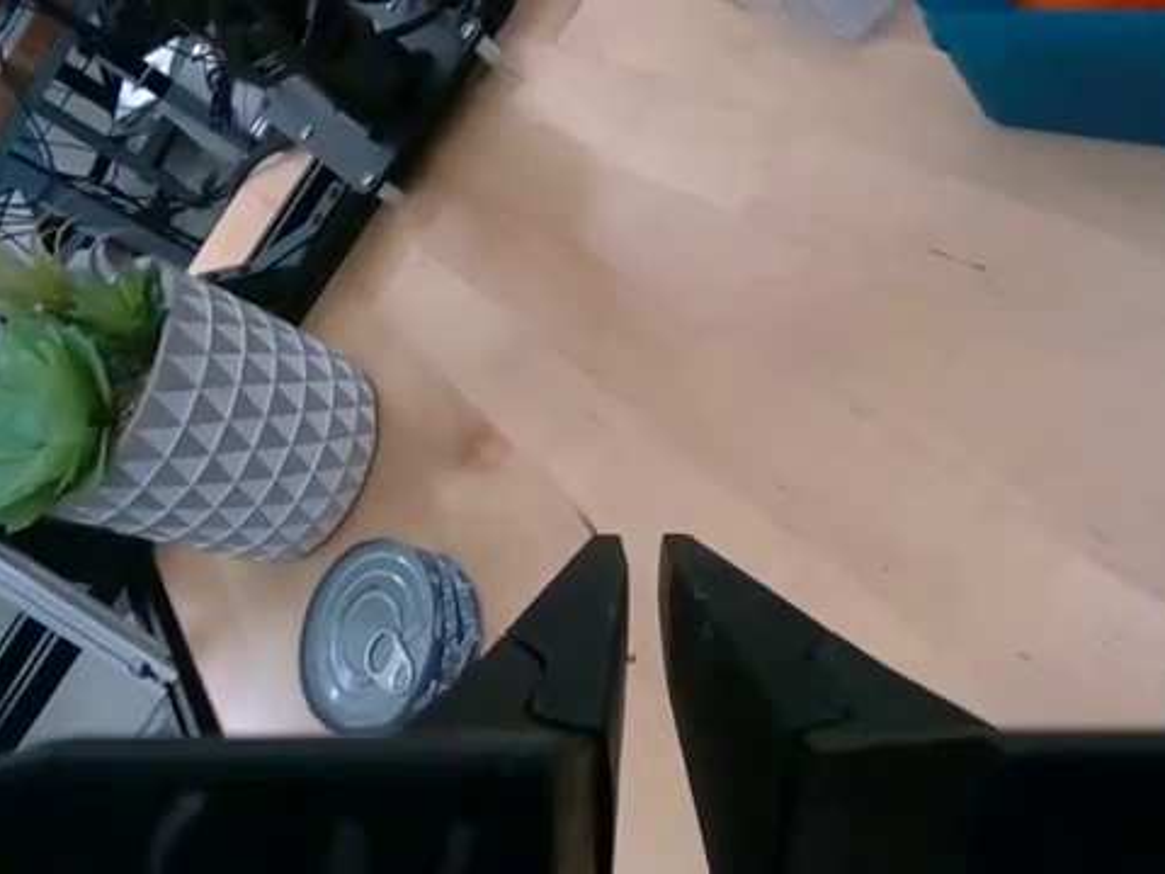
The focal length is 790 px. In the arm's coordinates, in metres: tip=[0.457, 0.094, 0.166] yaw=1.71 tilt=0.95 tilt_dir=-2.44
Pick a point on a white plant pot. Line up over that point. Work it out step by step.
White plant pot: at (241, 462)
Going straight down, the gripper lands at: (954, 675)
Error right in the image ~ -0.276 m
Error up in the image ~ 0.106 m
Image right, in the arm's axes = (cos(yaw), sin(yaw)) = (cos(1.71), sin(1.71)) = (-0.139, 0.990)
Image up, in the arm's axes = (-sin(yaw), cos(yaw)) = (-0.990, -0.139)
Move = error right * image right + error up * image up = -0.276 * (-0.139, 0.990) + 0.106 * (-0.990, -0.139) = (-0.067, -0.288) m
New position = tip + move = (0.457, 0.094) + (-0.067, -0.288) = (0.390, -0.194) m
Distance to move = sqrt((-0.067)**2 + (-0.288)**2) = 0.296 m
Lined up to begin with (within 0.02 m)? 0.296 >= 0.02, so no
